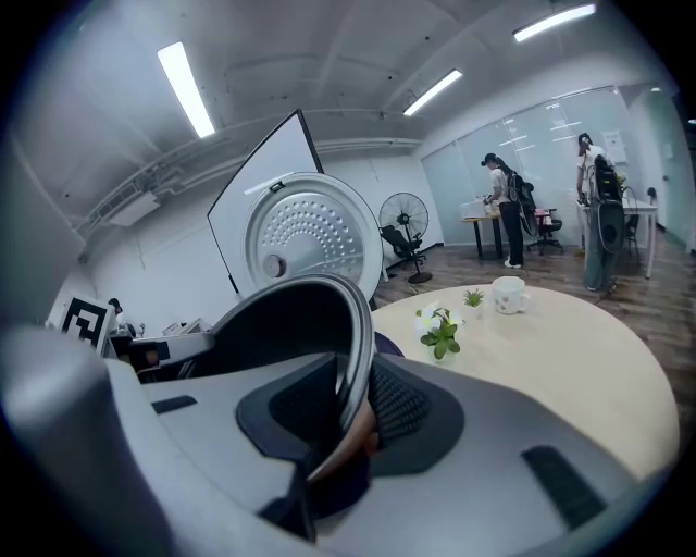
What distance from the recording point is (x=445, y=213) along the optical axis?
3616 millimetres

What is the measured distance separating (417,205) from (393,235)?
0.907 m

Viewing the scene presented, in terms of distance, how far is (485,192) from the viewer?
2543mm

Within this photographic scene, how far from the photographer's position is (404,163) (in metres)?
3.517

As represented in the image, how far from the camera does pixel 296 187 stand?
23.6 cm

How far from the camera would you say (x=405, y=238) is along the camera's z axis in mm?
3061

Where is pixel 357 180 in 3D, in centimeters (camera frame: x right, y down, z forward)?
(6.5, -202.5, 318.6)

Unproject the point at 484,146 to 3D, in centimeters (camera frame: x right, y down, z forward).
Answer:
(246.7, -244.8, 210.7)

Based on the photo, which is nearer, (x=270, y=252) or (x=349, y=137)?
(x=270, y=252)

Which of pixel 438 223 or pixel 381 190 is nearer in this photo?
pixel 381 190

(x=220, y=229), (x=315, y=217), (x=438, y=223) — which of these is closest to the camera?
(x=315, y=217)

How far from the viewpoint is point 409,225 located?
2451 millimetres

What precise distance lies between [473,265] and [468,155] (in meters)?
2.331

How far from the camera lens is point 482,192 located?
8.532 ft

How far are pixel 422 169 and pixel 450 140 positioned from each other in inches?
41.91

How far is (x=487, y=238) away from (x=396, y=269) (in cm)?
213.3

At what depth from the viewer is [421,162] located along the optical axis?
3.528 metres
